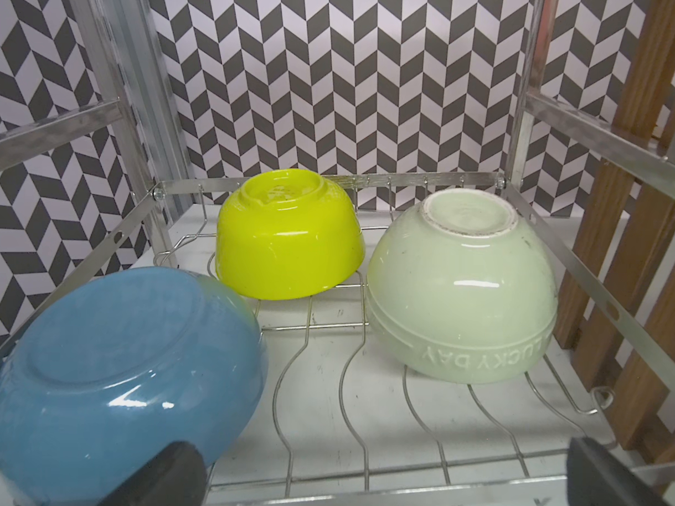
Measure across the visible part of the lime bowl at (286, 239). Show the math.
Actual size ≈ 11.5 cm
Edges: (216, 239), (360, 229)
Apparent size = √((360 − 216)² + (239 − 229)²) = 144 px
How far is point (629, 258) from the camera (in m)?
0.206
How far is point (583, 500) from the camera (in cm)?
8.4
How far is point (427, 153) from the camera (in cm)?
44.9
